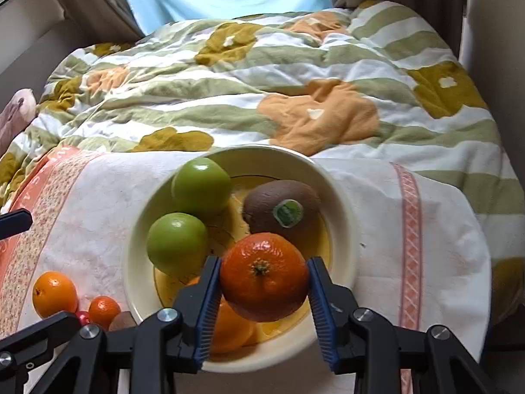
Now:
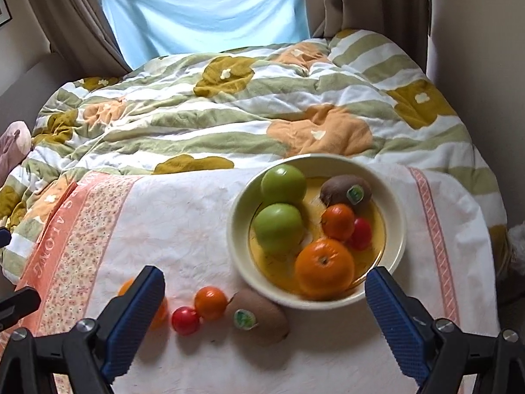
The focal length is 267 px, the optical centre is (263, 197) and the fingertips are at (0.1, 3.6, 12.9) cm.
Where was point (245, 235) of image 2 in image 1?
[146, 247]
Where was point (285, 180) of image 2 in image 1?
[202, 182]
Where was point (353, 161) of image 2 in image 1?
[312, 157]
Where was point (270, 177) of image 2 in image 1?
[182, 177]
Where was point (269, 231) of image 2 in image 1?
[156, 250]
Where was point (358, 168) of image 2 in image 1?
[311, 170]
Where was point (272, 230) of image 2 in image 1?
[160, 249]
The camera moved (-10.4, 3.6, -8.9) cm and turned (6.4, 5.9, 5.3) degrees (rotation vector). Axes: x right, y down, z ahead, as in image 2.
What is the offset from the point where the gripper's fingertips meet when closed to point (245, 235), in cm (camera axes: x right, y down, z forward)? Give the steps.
In image 1: (146, 247)
Lens distortion: large, but it mostly cancels out here
Without the rotation = (146, 247) rotated by (-6.4, -5.9, -5.3) degrees = (114, 295)
Disparity in x = 114 - 245 = -131 px
Pixels from centre = 114 - 263 = -149 px
Depth = (focal length × move right - pixels from centre × move ahead) / disparity = (267 × (-10.4) - (-149) × (-8.9)) / (-131) = (-2776.8 - 1326.1) / (-131) = -4102.9 / (-131) = 31.3 cm
Right of the camera = (x - centre x) × depth / focal length = (245 - 263) × 31.3 / 267 = -2.1 cm
Down from the camera = (y - centre y) × depth / focal length = (235 - 197) × 31.3 / 267 = 4.5 cm
From the fingertips = (right, down, depth) - fingertips = (-2.1, 4.5, 31.3) - (0.1, 3.6, 12.9) = (-2.2, 0.9, 18.4) cm
Would closing now pinch that exact spot? no
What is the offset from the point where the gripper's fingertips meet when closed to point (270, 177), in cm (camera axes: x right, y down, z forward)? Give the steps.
In image 1: (182, 177)
Lens distortion: small
Without the rotation = (182, 177) rotated by (-6.4, -5.9, -5.3) degrees = (151, 216)
Disparity in x = 151 - 270 = -119 px
Pixels from centre = 151 - 263 = -112 px
Depth = (focal length × move right - pixels from centre × move ahead) / disparity = (267 × (-10.4) - (-112) × (-8.9)) / (-119) = (-2776.8 - 996.8) / (-119) = -3773.6 / (-119) = 31.7 cm
Right of the camera = (x - centre x) × depth / focal length = (270 - 263) × 31.7 / 267 = 0.8 cm
Down from the camera = (y - centre y) × depth / focal length = (177 - 197) × 31.7 / 267 = -2.4 cm
From the fingertips = (right, down, depth) - fingertips = (0.8, -2.4, 31.7) - (0.1, 3.6, 12.9) = (0.7, -6.0, 18.8) cm
Would closing now pinch that exact spot? no
